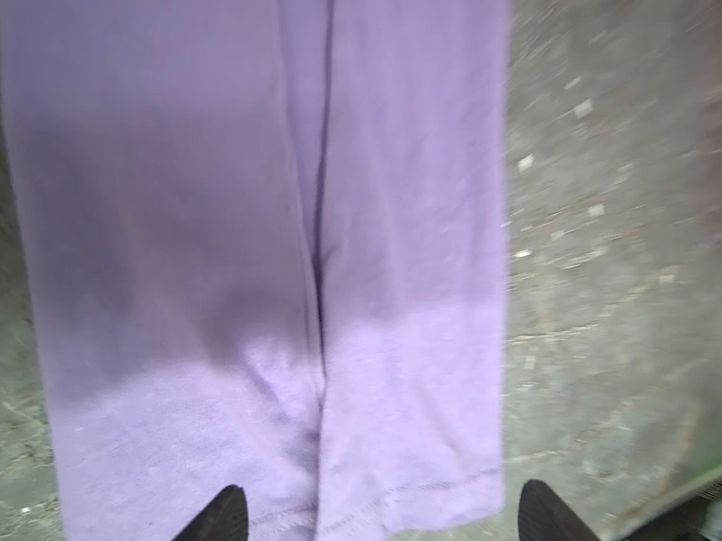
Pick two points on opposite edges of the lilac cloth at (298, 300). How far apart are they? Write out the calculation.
Actual size ≈ 21.7 cm
Opposite edges: (33, 300), (504, 300)
Size in pixels = 504 − 33 = 471 px
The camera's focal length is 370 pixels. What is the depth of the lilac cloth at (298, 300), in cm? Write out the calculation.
Depth = focal length × actual size ÷ size in pixels = 370 × 21.7 ÷ 471 = 17.0 cm
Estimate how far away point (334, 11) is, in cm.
17.0
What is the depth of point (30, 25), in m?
0.14
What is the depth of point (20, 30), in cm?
13.5
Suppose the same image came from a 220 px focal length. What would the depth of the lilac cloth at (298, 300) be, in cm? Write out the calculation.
Depth = focal length × actual size ÷ size in pixels = 220 × 21.7 ÷ 471 = 10.1 cm
